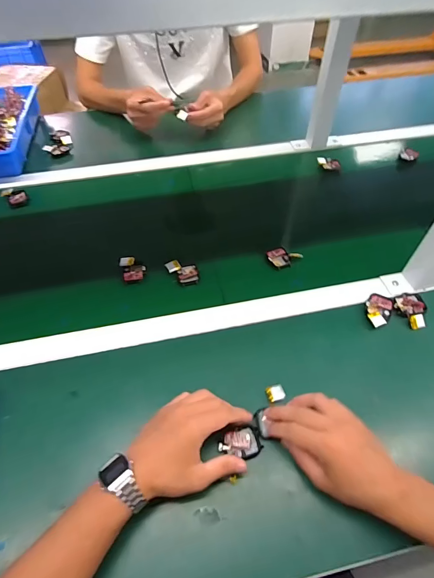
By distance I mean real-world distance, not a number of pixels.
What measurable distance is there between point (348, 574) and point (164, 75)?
46.18 inches

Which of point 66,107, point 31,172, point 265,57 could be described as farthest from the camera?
point 265,57

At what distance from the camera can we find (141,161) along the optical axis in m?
0.833

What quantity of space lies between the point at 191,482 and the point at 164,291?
0.295 m

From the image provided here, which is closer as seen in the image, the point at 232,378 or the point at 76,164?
the point at 232,378

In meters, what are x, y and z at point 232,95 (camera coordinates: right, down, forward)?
(0.039, -0.488, 0.853)

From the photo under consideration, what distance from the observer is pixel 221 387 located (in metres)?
0.487

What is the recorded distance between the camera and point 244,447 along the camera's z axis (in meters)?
0.394

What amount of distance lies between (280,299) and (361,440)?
247 millimetres

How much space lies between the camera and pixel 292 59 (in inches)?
86.94

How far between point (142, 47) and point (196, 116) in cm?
32.3

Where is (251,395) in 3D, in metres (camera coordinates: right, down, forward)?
(0.050, 0.153, 0.486)

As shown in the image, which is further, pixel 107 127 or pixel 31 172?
pixel 107 127

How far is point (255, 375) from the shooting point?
1.614 ft

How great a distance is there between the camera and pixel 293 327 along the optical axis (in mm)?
505

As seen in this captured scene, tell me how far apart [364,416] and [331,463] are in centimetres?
14.0

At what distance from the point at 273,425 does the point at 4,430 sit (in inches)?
12.88

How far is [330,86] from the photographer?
0.689 metres

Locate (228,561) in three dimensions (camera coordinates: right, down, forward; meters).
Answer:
(0.012, 0.279, 0.346)

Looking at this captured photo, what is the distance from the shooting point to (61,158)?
78.5cm

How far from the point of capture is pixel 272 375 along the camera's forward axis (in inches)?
19.28

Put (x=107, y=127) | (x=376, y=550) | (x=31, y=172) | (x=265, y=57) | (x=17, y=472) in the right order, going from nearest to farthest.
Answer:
(x=376, y=550) → (x=17, y=472) → (x=31, y=172) → (x=107, y=127) → (x=265, y=57)

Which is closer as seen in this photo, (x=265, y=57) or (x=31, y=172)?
(x=31, y=172)
